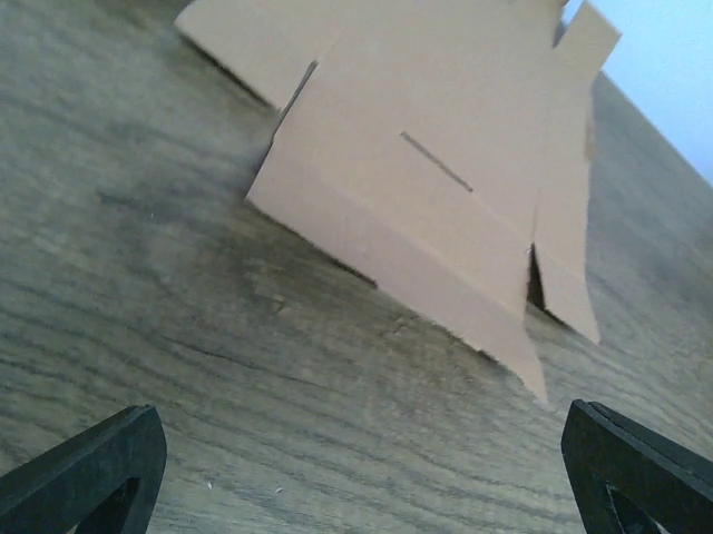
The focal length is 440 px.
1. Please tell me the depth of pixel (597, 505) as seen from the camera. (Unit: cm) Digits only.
8.2
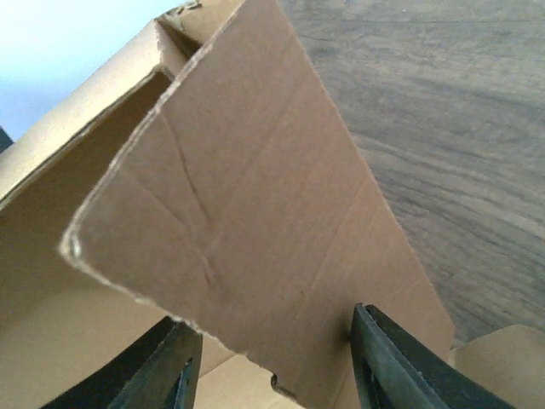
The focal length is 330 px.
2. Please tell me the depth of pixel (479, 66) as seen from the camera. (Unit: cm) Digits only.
25.7
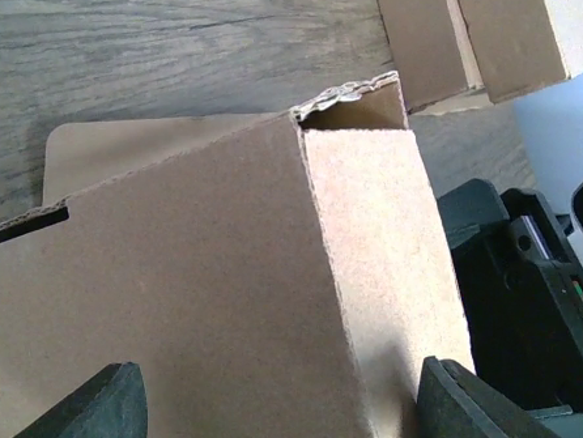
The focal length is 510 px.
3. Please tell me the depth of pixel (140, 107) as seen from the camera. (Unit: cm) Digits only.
27.2
